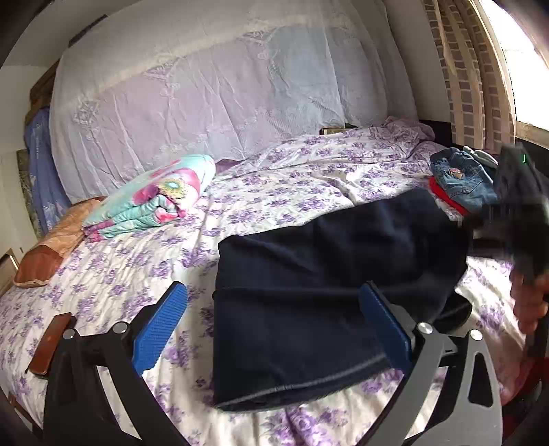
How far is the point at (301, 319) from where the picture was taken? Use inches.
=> 6.8
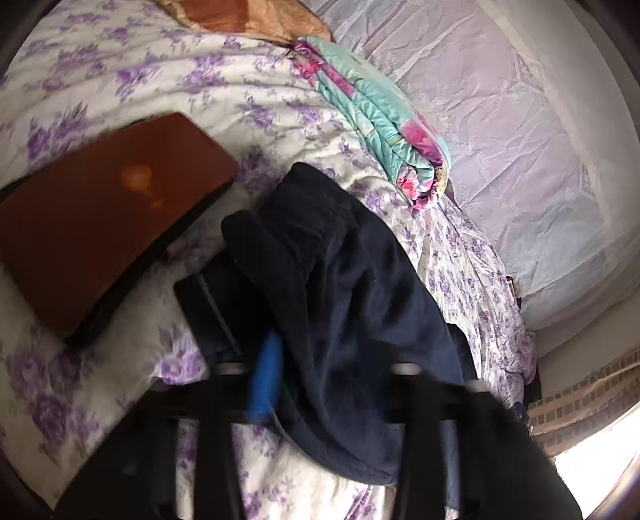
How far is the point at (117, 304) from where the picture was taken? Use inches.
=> 3.1
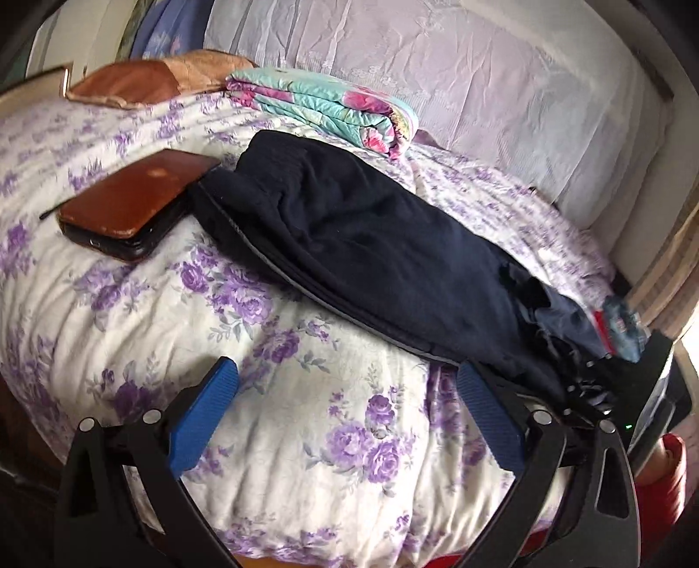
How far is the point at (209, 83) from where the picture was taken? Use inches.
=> 16.9
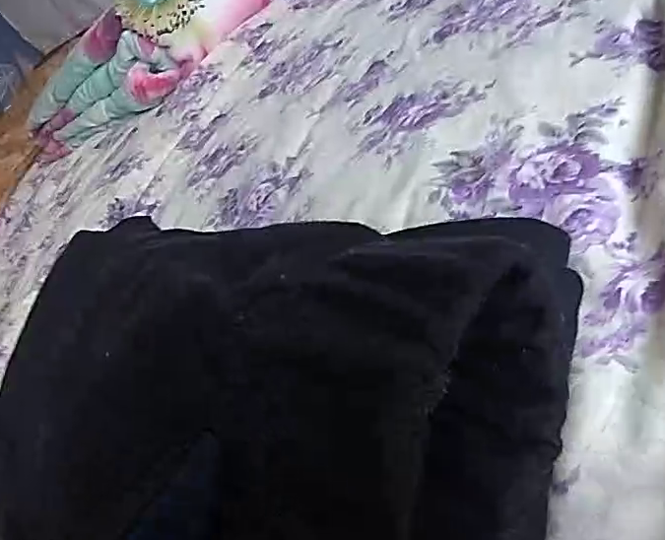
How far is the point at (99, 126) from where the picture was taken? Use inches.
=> 26.5
